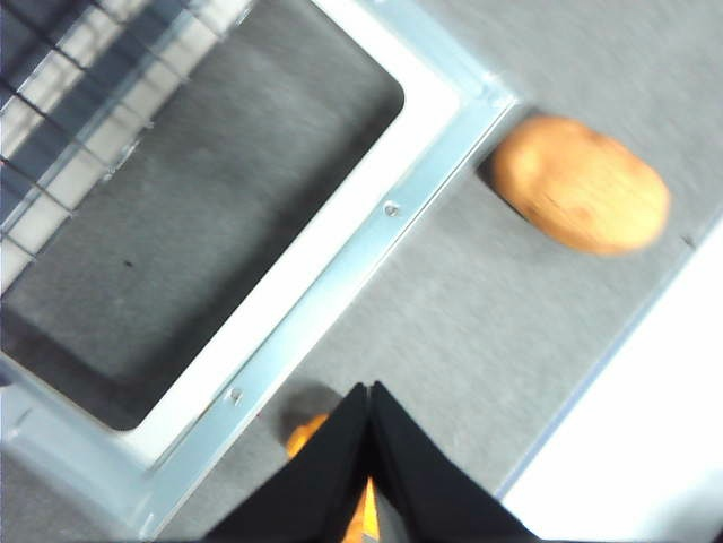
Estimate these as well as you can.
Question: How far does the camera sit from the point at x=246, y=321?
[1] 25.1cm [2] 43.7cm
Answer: [1] 25.1cm

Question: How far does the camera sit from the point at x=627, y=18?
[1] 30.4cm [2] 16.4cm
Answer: [1] 30.4cm

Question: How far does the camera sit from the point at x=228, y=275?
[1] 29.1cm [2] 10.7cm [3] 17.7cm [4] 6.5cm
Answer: [1] 29.1cm

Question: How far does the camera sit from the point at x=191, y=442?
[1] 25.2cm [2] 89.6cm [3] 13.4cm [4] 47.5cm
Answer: [1] 25.2cm

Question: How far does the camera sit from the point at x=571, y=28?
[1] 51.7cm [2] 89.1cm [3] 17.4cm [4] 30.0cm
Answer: [4] 30.0cm

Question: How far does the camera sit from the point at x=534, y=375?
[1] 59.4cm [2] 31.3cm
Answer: [2] 31.3cm

